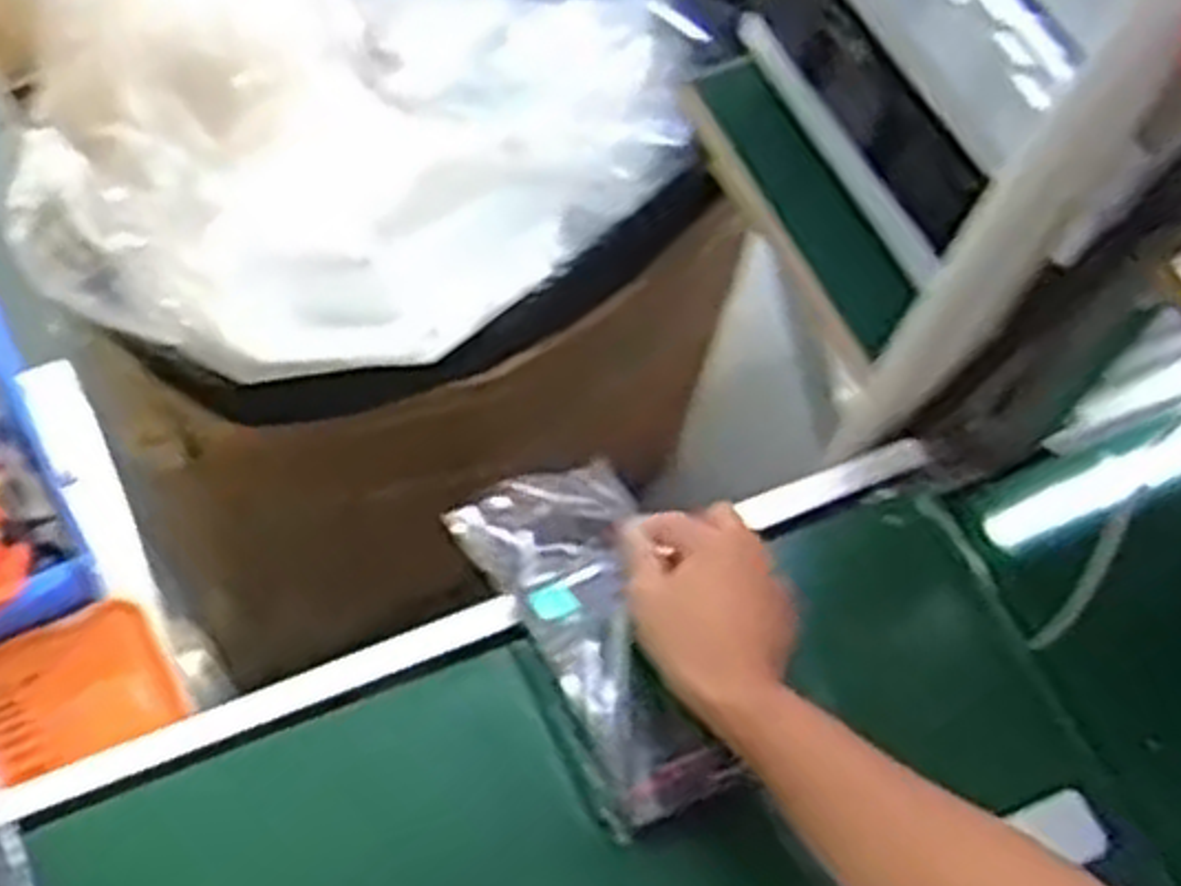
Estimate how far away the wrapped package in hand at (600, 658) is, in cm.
72.8
